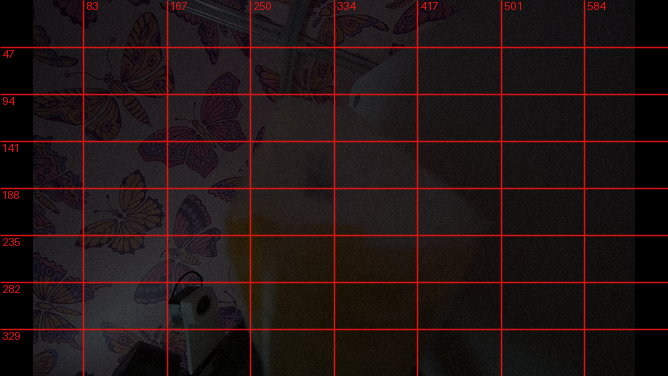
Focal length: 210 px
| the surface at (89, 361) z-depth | 59.3 cm |
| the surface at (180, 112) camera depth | 54.1 cm |
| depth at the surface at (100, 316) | 58.1 cm |
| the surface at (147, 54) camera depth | 50.2 cm |
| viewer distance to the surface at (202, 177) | 58.4 cm |
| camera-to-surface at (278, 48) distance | 57.1 cm |
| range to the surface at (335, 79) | 63.3 cm |
